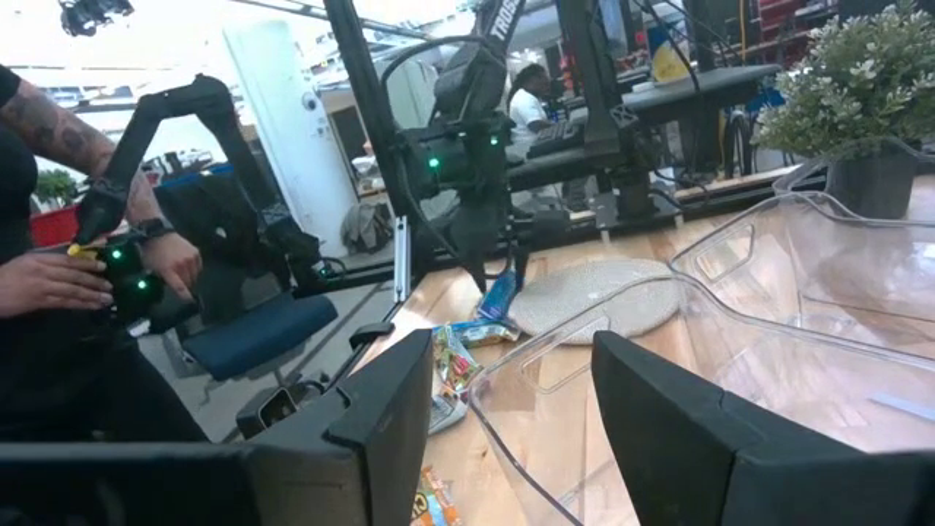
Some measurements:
Operator question: how far should I jog the arm left/right and up/down to center on the tray at (849, 387)? [m]
Answer:
Move 0.234 meters to the right and 0.124 meters down.
Distance the end effector must still advance to draw even with the tray at (849, 387)? [m]
Answer:
Approximately 0.160 meters.
